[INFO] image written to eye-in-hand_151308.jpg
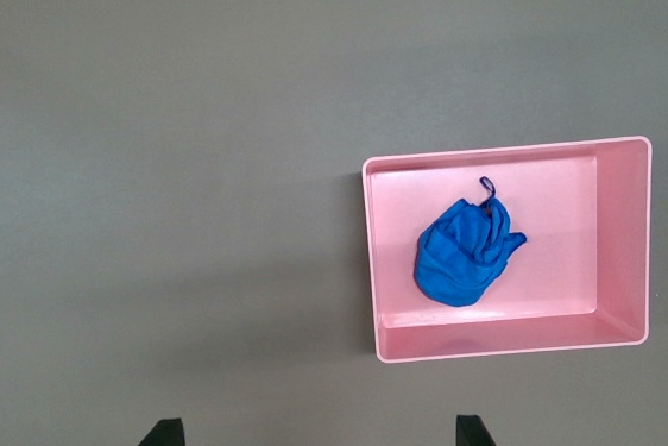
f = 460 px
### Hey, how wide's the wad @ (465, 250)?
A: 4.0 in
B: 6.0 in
B: 6.0 in

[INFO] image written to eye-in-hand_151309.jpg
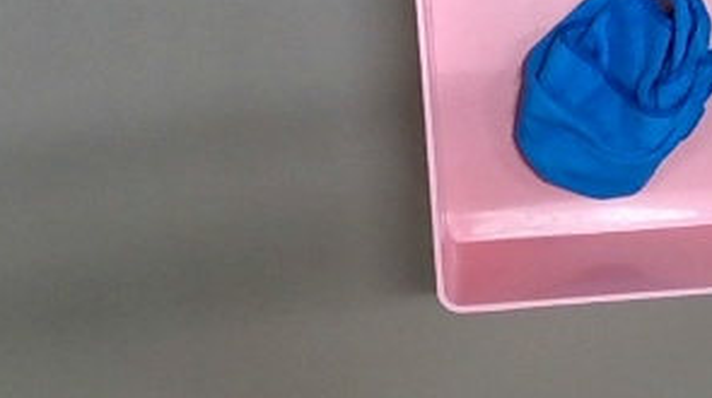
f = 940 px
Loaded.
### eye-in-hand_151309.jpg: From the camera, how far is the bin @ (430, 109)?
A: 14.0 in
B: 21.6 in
B: 21.6 in

